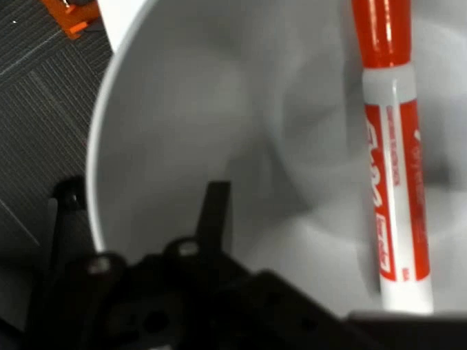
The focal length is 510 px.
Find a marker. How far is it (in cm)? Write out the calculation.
Location: (395, 157)
Opposite edges: (368, 145), (420, 141)
Size in the image = √((420 − 368)² + (145 − 141)²) = 52 px
Real size ≈ 1.7 cm
Distance from the camera = focal length × real size ÷ size in the image = 510 × 1.7 ÷ 52 = 16.7 cm
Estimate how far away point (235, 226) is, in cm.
17.8
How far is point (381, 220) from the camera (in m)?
0.179
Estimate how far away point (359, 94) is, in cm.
18.2
